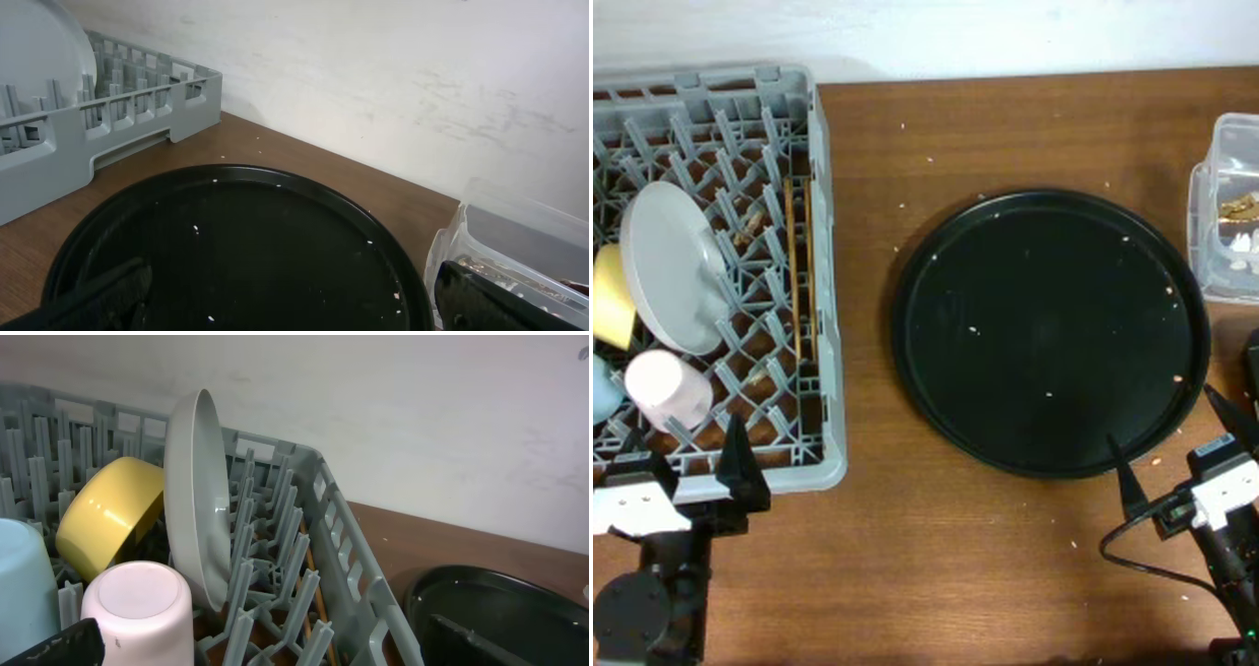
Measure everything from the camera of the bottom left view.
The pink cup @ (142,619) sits 10.1 centimeters from the gripper's fingertips.
